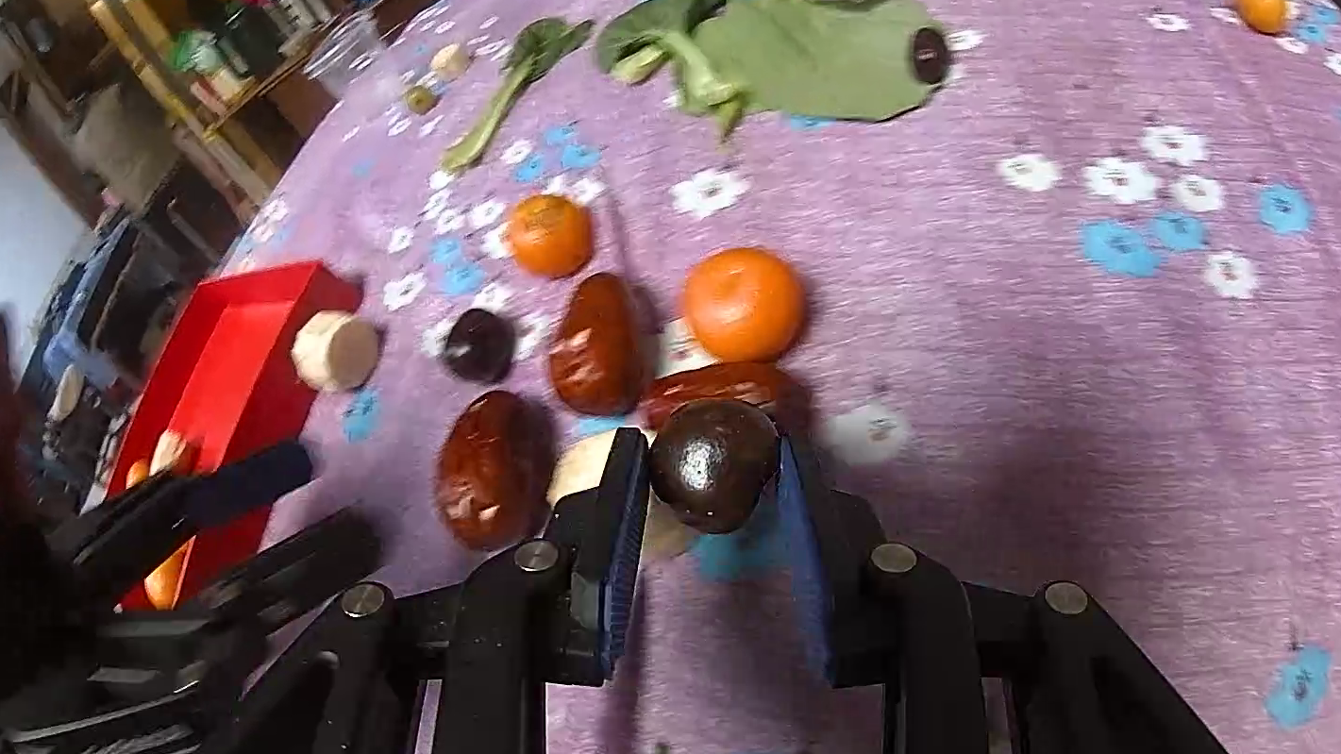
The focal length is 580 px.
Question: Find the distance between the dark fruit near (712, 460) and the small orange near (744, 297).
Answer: approximately 5.5 centimetres

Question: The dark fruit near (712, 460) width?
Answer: approximately 2.4 centimetres

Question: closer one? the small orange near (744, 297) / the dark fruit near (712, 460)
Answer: the dark fruit

